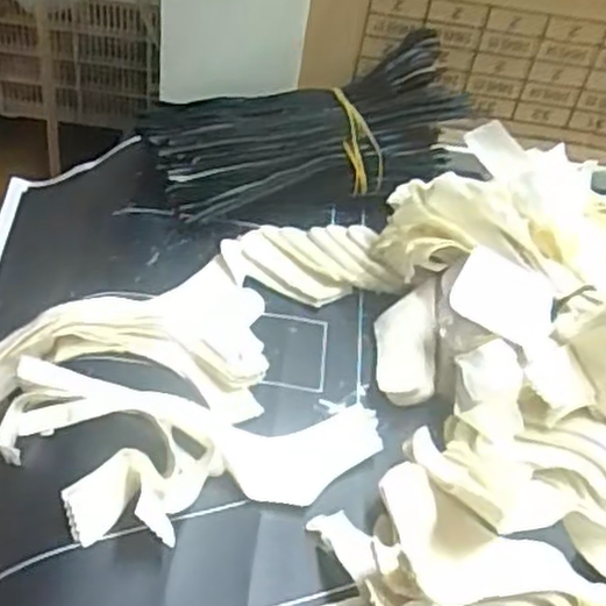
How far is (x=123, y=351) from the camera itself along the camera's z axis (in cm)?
44.5

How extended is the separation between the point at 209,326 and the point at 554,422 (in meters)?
0.177

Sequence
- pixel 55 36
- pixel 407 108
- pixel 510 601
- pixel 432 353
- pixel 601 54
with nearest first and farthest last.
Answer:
pixel 510 601, pixel 432 353, pixel 407 108, pixel 601 54, pixel 55 36

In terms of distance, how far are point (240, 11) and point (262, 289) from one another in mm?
216

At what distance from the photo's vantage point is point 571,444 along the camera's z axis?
1.358ft

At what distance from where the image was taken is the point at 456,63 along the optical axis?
0.603 m

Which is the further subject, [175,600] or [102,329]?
[102,329]

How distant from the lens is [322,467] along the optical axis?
16.12 inches

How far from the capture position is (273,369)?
455mm

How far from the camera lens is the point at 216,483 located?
1.307ft

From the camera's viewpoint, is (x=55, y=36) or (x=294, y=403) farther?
(x=55, y=36)

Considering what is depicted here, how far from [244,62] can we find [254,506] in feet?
1.168

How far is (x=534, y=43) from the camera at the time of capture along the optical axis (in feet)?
1.924

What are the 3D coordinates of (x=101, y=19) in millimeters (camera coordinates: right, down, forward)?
(-324, -455, 1338)

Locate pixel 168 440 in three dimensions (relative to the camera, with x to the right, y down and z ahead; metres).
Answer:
(-0.065, 0.066, 0.400)

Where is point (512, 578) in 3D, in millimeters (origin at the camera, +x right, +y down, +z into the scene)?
(85, 113, 349)

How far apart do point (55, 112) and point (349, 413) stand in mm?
1229

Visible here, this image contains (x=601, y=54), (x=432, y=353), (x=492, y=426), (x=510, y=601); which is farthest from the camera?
(x=601, y=54)

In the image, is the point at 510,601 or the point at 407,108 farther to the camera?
the point at 407,108

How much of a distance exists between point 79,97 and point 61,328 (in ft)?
3.688

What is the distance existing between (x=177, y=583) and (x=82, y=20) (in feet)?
3.872

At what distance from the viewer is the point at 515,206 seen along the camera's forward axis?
46.3cm

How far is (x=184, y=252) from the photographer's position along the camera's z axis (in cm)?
51.4
